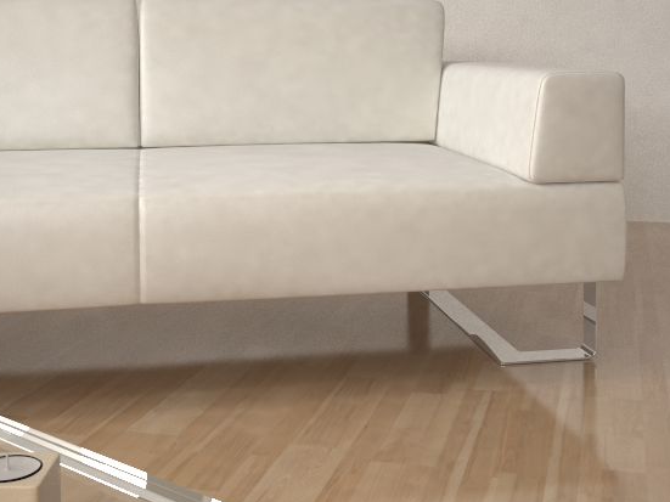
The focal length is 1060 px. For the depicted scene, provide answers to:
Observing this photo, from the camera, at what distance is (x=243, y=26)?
2424 mm

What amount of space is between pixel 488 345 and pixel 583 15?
1764 mm

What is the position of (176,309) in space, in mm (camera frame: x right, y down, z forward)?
(-374, 133, 2579)

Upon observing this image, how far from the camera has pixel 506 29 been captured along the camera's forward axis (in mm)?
3670

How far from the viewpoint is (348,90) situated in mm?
2452

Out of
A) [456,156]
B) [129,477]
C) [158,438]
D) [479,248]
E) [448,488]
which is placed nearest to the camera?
[129,477]

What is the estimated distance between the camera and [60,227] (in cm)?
179

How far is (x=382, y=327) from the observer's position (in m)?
2.41

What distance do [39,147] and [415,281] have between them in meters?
0.94

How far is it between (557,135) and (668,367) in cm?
53

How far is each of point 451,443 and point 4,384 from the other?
86cm

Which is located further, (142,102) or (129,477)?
(142,102)

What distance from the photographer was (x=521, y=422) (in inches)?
72.3

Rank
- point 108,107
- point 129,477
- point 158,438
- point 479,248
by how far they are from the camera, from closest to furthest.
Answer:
point 129,477, point 158,438, point 479,248, point 108,107

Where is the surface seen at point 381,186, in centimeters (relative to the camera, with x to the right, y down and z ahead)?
(8, -11, 189)

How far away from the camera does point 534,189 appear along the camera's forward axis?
1.94 m

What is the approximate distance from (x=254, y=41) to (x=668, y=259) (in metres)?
1.41

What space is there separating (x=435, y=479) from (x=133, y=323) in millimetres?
1045

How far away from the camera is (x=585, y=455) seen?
66.9 inches

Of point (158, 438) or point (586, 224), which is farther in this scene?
point (586, 224)

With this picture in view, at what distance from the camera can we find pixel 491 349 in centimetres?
222

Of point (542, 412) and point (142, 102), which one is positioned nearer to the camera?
point (542, 412)

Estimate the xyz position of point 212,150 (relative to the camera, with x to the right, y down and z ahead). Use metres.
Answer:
(-0.26, -0.22, 2.29)
